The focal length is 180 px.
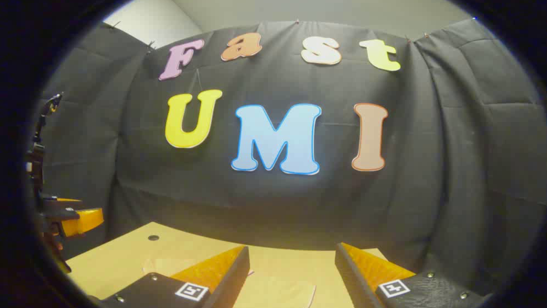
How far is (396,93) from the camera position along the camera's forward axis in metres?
0.647

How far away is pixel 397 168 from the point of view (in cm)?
59.3

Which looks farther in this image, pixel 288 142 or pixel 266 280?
pixel 288 142

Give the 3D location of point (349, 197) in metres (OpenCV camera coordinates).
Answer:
(0.296, 0.192, 0.626)

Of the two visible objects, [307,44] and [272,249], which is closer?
[272,249]

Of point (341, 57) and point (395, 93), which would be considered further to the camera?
point (341, 57)

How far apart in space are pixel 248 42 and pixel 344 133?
0.802m

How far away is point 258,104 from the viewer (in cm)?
73.9

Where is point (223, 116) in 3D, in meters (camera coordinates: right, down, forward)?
(-0.223, -0.193, 0.751)

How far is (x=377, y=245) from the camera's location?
0.573 metres

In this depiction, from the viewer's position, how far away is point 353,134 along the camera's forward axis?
2.127 ft

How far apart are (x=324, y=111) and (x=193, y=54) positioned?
2.897 feet

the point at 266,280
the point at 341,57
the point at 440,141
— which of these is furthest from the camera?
the point at 341,57

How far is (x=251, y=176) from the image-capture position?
0.695m

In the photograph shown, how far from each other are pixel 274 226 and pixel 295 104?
57.3 centimetres

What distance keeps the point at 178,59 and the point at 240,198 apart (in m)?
0.989

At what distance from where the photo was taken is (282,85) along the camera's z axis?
73.9 centimetres

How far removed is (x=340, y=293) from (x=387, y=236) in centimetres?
40.4

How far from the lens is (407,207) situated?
543 millimetres

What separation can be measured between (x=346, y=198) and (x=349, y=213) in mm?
72

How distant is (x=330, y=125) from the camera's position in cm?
66.9

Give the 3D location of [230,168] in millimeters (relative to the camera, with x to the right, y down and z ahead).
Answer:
(-179, 66, 712)

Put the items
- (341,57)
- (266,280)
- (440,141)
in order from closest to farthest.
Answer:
(266,280) < (440,141) < (341,57)
